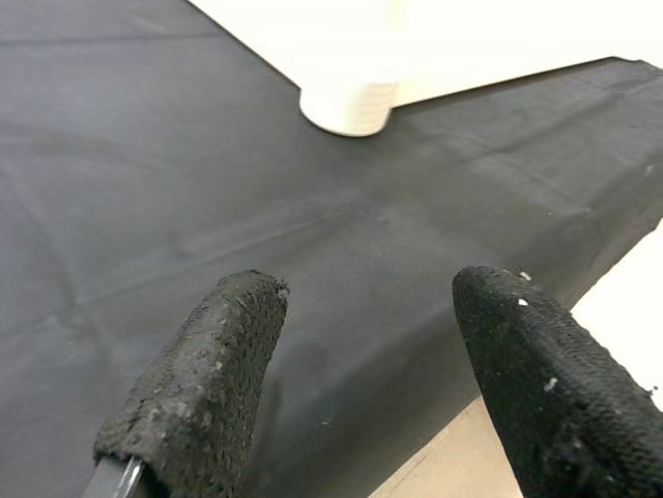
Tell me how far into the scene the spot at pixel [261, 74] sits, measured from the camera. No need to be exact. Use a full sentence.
Looking through the camera, the spot at pixel [261, 74] is about 12 inches away.
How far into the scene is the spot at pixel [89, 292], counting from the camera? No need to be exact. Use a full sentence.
The z-distance from the camera to the spot at pixel [89, 292] is 6 inches.
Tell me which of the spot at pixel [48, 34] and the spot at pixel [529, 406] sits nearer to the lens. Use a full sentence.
Of the spot at pixel [48, 34] and the spot at pixel [529, 406], nearest the camera position is the spot at pixel [529, 406].
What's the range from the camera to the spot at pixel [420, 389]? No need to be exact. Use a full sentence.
From the lens, the spot at pixel [420, 389] is about 7 inches away.
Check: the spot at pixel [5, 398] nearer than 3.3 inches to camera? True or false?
False.
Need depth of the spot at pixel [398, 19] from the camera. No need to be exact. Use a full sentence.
In this image, the depth of the spot at pixel [398, 19] is roughly 9 inches.
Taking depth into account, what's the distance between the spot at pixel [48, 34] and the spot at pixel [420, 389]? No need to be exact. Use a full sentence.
A string stretched from the spot at pixel [48, 34] to the spot at pixel [420, 389] would measure 12 inches.
